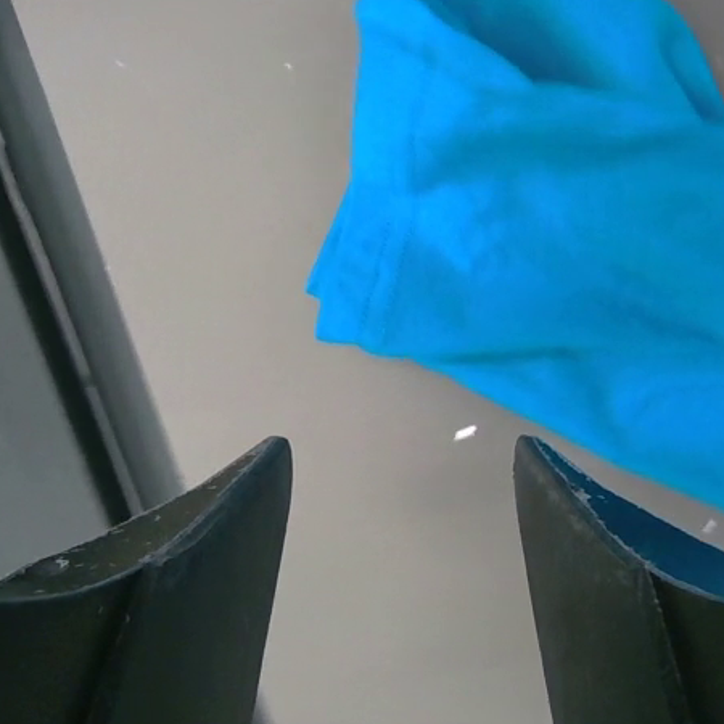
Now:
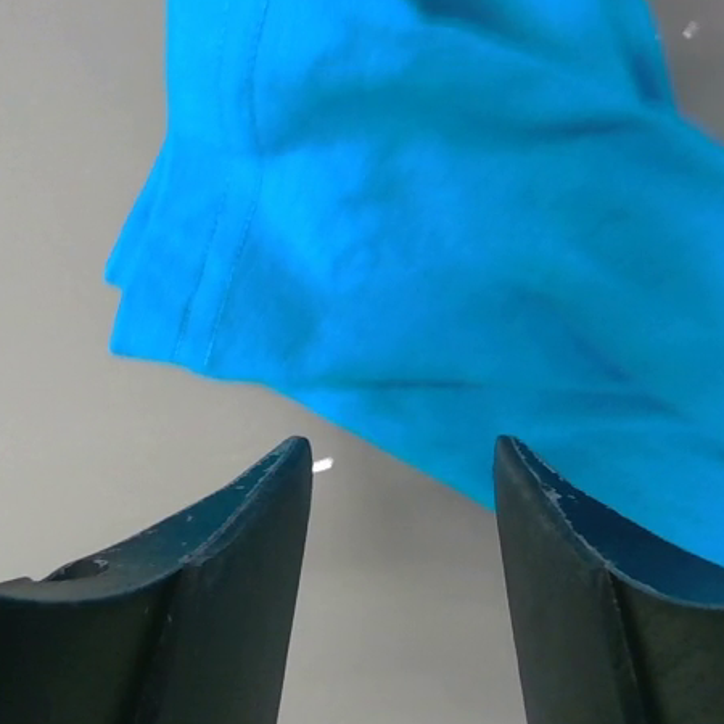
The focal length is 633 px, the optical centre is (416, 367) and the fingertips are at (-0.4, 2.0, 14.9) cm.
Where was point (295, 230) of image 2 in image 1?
[440, 244]
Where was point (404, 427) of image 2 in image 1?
[527, 390]
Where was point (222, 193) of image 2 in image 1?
[387, 223]
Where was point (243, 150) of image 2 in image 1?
[403, 191]
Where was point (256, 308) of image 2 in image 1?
[415, 302]
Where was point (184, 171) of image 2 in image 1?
[360, 209]
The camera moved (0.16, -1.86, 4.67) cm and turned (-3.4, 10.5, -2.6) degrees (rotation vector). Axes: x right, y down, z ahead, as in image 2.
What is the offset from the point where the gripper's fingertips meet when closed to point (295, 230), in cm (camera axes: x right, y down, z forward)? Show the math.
Match in image 1: (440, 244)
Lens distortion: small
Without the rotation = (440, 244) rotated by (3.4, -10.5, 2.6) degrees = (329, 202)
Parallax in x = 329 - 295 = 34 px
Pixels from centre = 329 - 416 = -87 px
Depth = (focal length · move right - pixels from centre · move ahead) / parallax = (633 · 0.16 - (-87) · 4.67) / 34 = (101.28 - (-406.29)) / 34 = 507.57 / 34 = 14.9 cm
Right of the camera = (x - centre x) · depth / focal length = (295 - 416) · 14.9 / 633 = -2.8 cm
Down from the camera = (y - centre y) · depth / focal length = (230 - 367) · 14.9 / 633 = -3.2 cm
From the fingertips = (right, down, depth) - fingertips = (-2.8, -3.2, 14.9) - (-0.4, 2.0, 14.9) = (-2.4, -5.2, 0.0) cm
Would closing now pinch that exact spot? no
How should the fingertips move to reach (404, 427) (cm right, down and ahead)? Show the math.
Match in image 1: (527, 390)
Lens distortion: small
Without the rotation = (527, 390) rotated by (3.4, -10.5, 2.6) degrees = (410, 355)
Parallax in y = 355 - 427 = -72 px
Pixels from centre = 355 - 367 = -12 px
Depth = (focal length · move down - pixels from centre · move ahead) / parallax = (633 · (-1.86) - (-12) · 4.67) / (-72) = (-1177.38 - (-56.04)) / (-72) = -1121.34 / (-72) = 15.6 cm
Right of the camera = (x - centre x) · depth / focal length = (404 - 416) · 15.6 / 633 = -0.3 cm
Down from the camera = (y - centre y) · depth / focal length = (427 - 367) · 15.6 / 633 = 1.5 cm
From the fingertips = (right, down, depth) - fingertips = (-0.3, 1.5, 15.6) - (-0.4, 2.0, 14.9) = (0.1, -0.5, 0.7) cm
Would closing now pinch that exact spot? maybe
